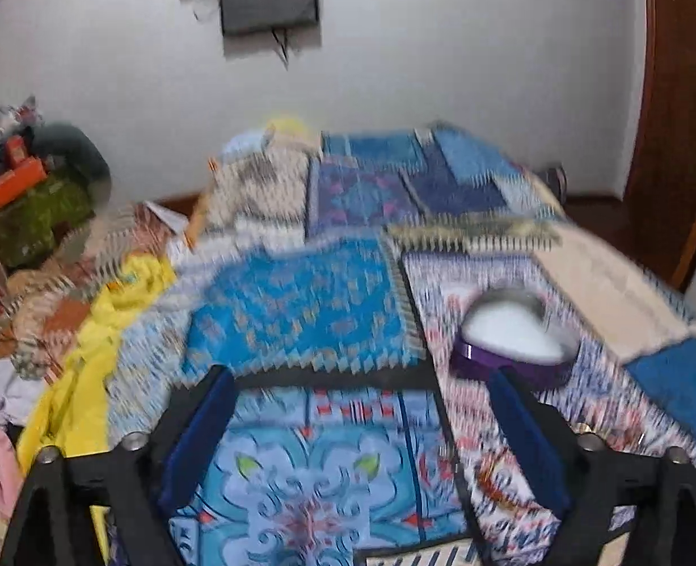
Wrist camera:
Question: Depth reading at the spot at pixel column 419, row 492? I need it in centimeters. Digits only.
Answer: 18.1

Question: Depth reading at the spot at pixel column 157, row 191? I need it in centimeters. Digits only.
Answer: 147.6

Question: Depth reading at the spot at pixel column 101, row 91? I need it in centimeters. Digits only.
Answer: 112.8

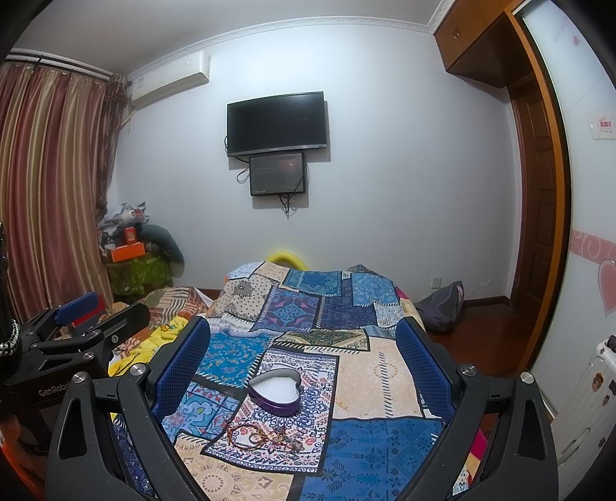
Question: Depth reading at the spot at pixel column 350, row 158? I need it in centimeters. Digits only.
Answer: 156.2

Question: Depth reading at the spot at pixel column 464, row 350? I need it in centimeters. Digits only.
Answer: 122.6

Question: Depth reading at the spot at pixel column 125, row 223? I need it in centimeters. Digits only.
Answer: 152.1

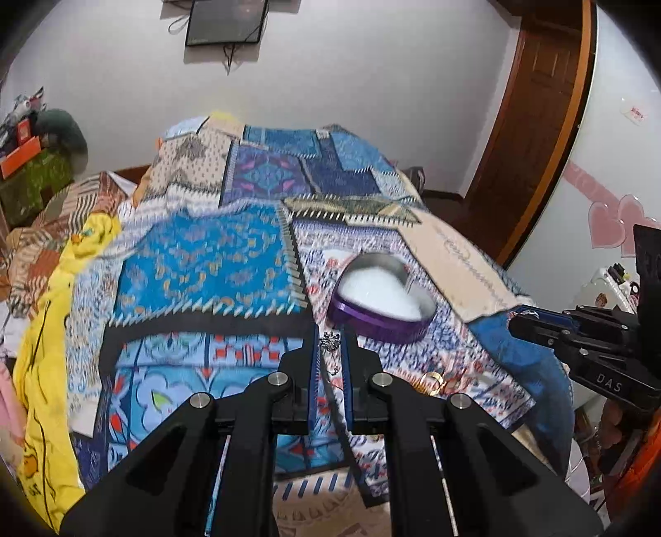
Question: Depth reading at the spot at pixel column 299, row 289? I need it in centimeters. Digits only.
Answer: 26.2

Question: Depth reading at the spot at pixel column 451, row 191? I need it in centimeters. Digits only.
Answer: 213.0

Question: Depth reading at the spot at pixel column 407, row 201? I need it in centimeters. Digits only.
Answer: 64.7

